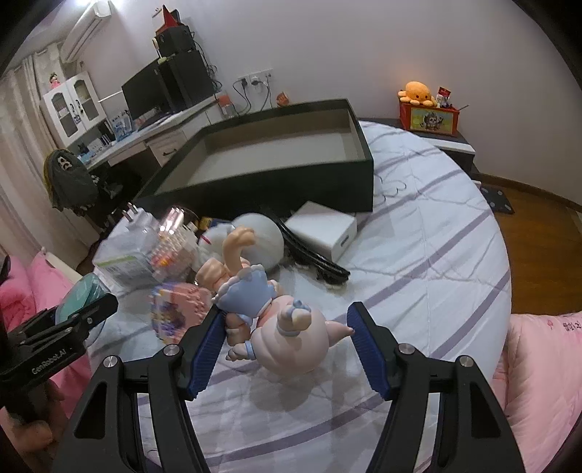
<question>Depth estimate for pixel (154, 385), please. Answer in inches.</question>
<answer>2.0</answer>
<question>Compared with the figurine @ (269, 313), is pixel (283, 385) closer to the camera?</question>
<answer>no</answer>
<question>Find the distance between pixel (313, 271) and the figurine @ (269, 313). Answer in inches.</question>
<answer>3.2</answer>
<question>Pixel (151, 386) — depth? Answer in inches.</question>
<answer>2.0</answer>
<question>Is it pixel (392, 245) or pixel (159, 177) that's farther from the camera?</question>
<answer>pixel (159, 177)</answer>
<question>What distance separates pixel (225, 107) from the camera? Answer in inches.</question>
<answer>46.6</answer>
